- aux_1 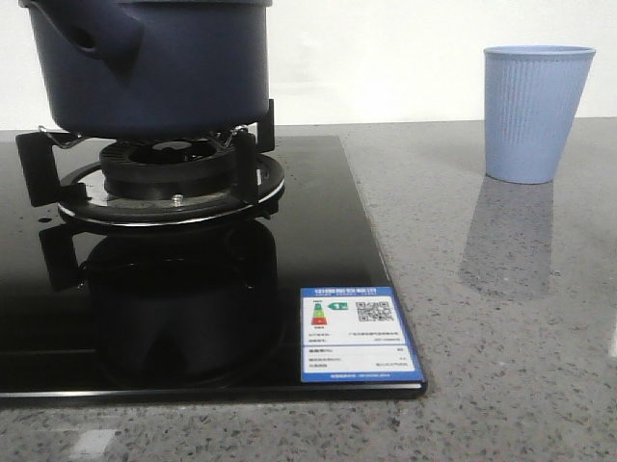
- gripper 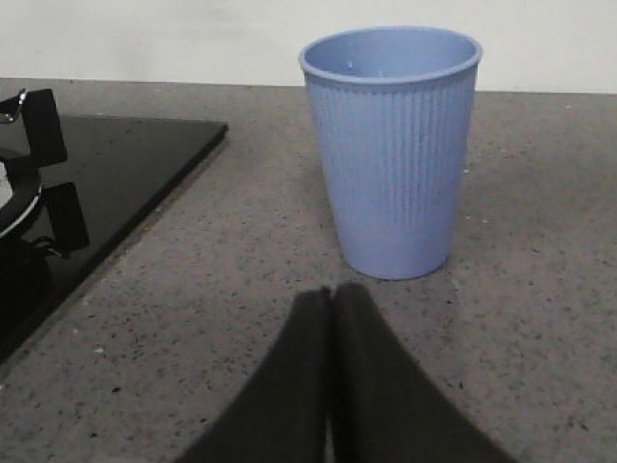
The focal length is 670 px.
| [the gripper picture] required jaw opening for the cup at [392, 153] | 6.4 cm |
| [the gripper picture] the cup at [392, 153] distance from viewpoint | 27.5 cm |
